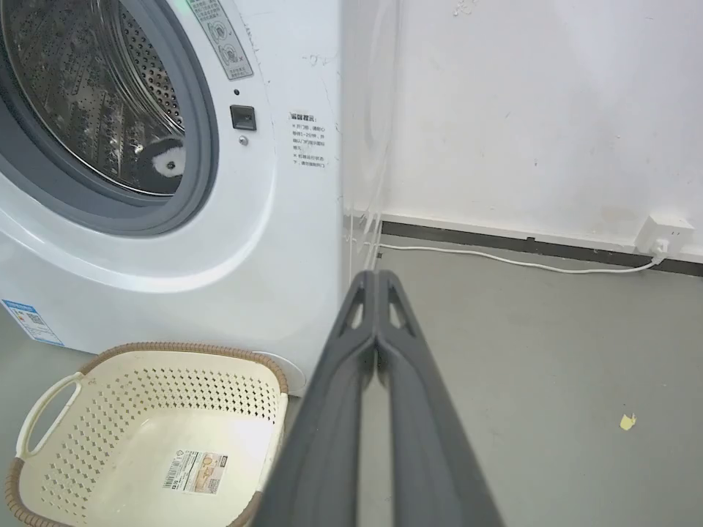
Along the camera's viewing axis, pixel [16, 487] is 384 millimeters out.
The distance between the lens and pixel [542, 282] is 901 millimeters.
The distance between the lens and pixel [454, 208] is 910 millimeters.
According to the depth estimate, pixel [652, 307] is 836 millimeters from the camera.
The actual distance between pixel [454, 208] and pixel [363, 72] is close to 588 millimeters.
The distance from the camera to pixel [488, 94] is 765 millimeters.
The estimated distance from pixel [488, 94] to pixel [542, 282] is 473 millimeters.
